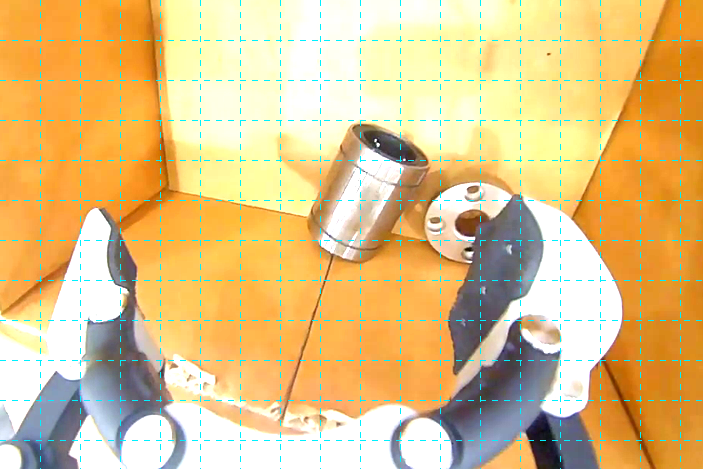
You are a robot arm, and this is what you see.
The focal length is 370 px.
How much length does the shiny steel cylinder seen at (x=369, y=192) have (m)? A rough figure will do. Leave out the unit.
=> 0.08
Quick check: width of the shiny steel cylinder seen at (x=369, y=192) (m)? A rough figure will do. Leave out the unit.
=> 0.05
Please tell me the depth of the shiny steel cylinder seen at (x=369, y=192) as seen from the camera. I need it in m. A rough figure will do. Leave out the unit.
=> 0.21
